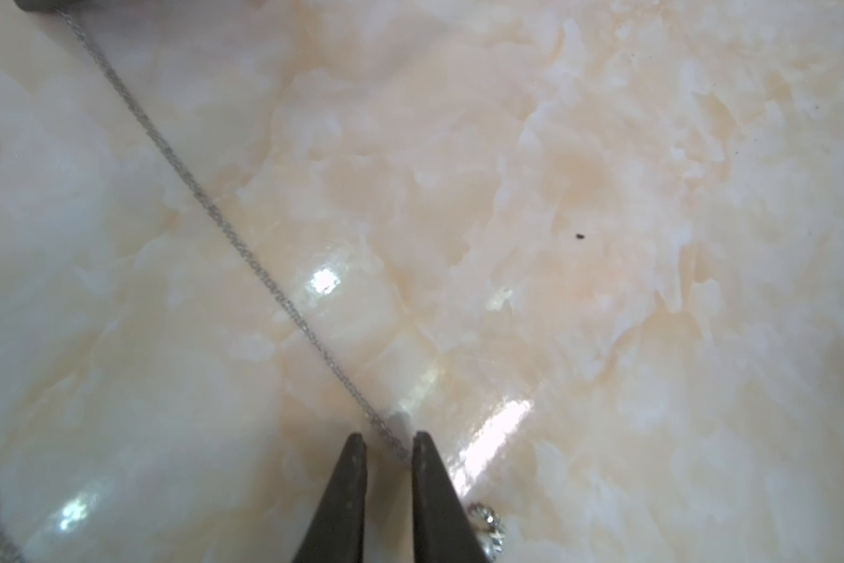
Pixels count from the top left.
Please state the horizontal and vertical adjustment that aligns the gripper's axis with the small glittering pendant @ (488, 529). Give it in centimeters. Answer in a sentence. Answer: Getting the TCP in line with the small glittering pendant @ (488, 529) takes 2.7 cm right and 2.2 cm down.
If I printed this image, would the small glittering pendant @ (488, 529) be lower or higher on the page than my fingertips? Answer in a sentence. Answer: In the image, the small glittering pendant @ (488, 529) appears lower than the fingertips.
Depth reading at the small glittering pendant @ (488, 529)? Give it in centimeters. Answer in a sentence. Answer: The camera is separated from the small glittering pendant @ (488, 529) by 10.1 cm.
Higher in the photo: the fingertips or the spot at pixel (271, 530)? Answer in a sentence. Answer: In the photo, the fingertips appear higher than the spot at pixel (271, 530).
